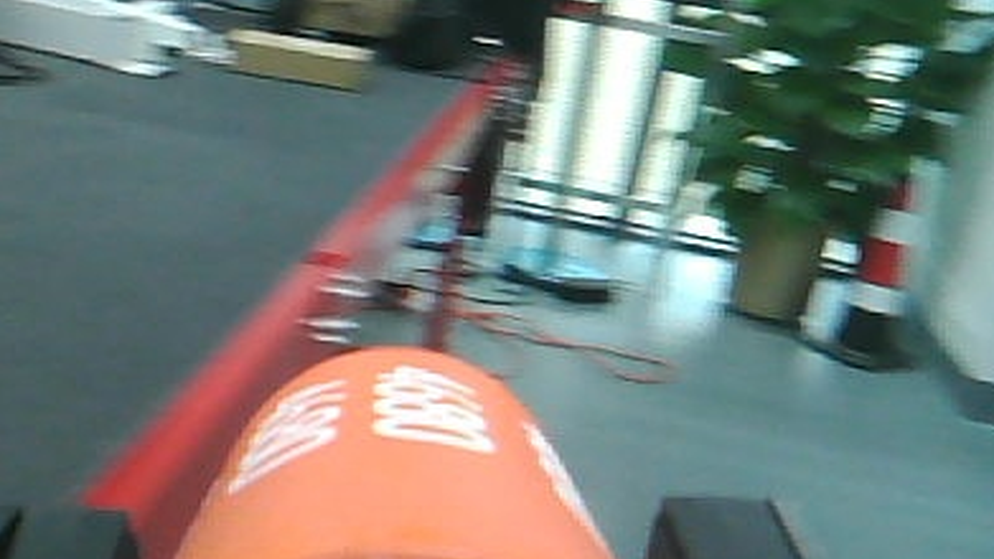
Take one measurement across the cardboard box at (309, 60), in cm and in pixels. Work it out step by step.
Physical span ≈ 23.4 cm
Edge pixels: (235, 49), (368, 70)
Apparent span = sqrt((368 - 235)^2 + (70 - 49)^2) = 135 px
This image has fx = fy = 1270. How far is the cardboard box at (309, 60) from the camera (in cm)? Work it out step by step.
Distance from the camera = focal length * physical span / apparent span = 1270 * 23.4 / 135 = 220.1 cm
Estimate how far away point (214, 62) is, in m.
2.234
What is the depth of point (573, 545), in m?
0.110
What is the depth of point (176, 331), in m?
1.020
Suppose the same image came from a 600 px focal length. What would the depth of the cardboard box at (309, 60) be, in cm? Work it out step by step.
Distance from the camera = focal length * physical span / apparent span = 600 * 23.4 / 135 = 104.0 cm
